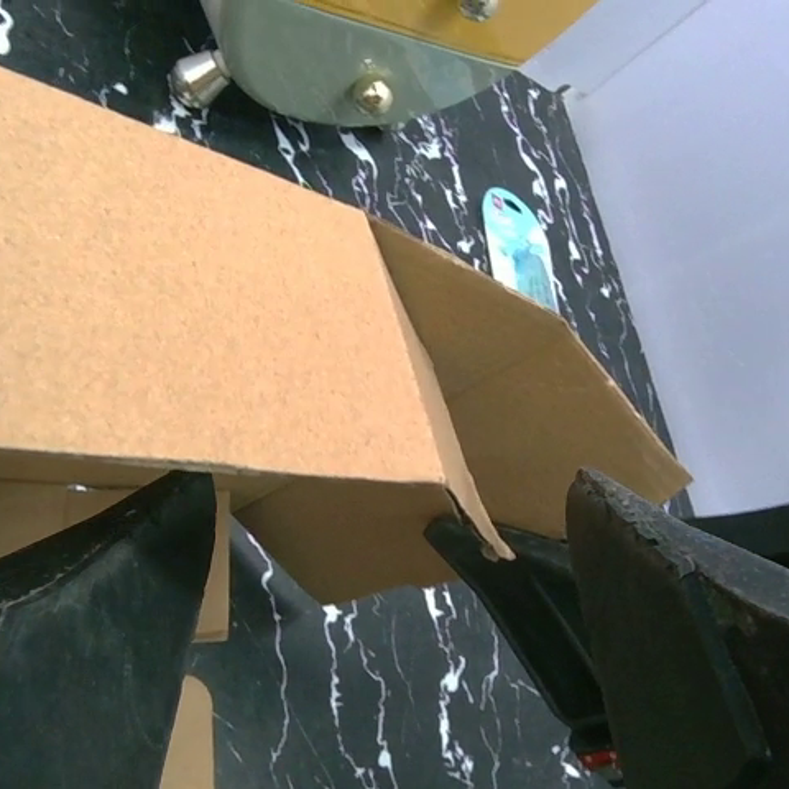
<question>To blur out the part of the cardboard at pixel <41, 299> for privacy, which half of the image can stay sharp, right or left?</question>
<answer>right</answer>
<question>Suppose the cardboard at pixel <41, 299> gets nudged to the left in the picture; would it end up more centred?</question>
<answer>no</answer>
